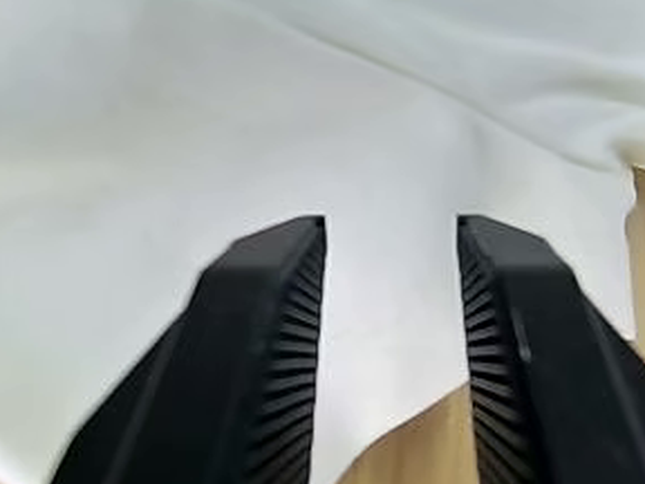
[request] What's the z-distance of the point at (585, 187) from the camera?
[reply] The point at (585, 187) sits 0.182 m from the camera.
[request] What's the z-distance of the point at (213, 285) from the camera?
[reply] The point at (213, 285) sits 0.073 m from the camera.
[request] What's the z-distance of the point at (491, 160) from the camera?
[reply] The point at (491, 160) sits 0.165 m from the camera.
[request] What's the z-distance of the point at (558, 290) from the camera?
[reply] The point at (558, 290) sits 0.072 m from the camera.
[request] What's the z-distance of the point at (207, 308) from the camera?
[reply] The point at (207, 308) sits 0.071 m from the camera.
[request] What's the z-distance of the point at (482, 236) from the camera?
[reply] The point at (482, 236) sits 0.086 m from the camera.
